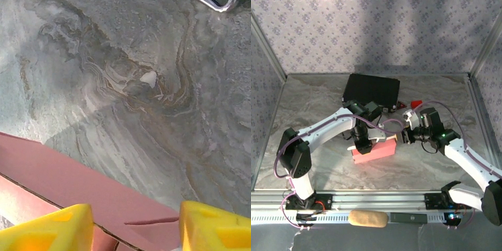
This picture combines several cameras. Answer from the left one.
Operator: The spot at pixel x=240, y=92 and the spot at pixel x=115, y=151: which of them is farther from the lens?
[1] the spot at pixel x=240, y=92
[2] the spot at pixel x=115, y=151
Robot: 2
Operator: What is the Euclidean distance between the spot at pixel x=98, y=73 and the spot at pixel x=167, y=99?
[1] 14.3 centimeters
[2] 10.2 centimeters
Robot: 2
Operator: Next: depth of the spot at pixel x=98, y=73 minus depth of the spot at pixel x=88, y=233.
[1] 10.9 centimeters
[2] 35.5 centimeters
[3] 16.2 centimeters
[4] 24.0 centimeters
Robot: 4
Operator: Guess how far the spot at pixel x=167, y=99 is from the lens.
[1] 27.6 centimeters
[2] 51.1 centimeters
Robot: 1
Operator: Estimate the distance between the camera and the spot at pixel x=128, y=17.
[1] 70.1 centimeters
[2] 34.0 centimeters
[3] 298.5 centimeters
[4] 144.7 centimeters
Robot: 2
